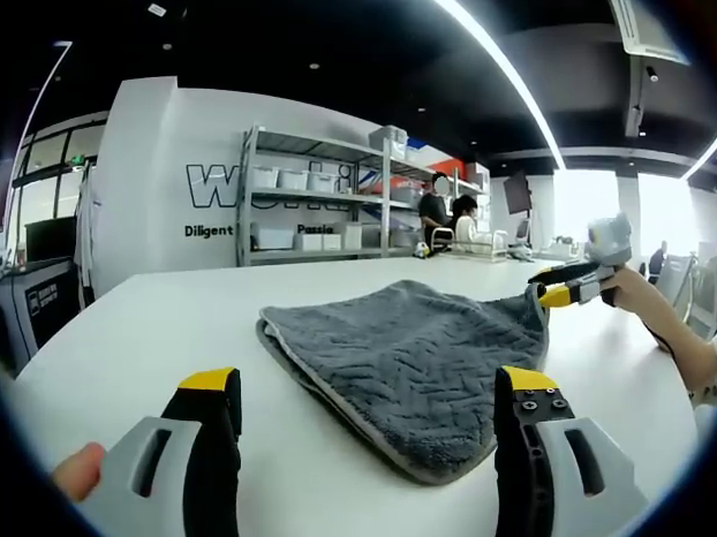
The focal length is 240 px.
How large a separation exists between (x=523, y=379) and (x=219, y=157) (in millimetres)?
2820

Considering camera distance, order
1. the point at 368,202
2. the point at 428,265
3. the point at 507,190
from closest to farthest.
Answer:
1. the point at 428,265
2. the point at 507,190
3. the point at 368,202

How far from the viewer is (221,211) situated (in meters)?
2.22

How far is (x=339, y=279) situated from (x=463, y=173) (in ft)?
17.13

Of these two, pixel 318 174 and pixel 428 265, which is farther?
pixel 318 174

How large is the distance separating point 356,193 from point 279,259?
135.4cm

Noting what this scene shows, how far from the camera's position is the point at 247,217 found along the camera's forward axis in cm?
183.9

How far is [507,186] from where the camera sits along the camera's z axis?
2103 millimetres

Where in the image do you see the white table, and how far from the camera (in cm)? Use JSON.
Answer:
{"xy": [165, 323], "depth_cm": 29.3}

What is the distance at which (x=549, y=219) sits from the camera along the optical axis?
465.8 centimetres

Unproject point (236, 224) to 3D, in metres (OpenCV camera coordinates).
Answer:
(-1.297, -0.465, 2.339)

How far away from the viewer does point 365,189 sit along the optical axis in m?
3.22

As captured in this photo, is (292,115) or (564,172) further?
(564,172)

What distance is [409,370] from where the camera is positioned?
0.20 meters

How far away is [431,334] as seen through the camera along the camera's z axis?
0.27 m

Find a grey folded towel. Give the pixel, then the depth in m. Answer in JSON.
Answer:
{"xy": [408, 357], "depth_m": 0.214}

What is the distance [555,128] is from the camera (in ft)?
9.55

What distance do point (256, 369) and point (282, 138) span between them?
2.39m

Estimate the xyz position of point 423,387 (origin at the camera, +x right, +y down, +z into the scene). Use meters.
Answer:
(0.052, 0.096, 0.174)
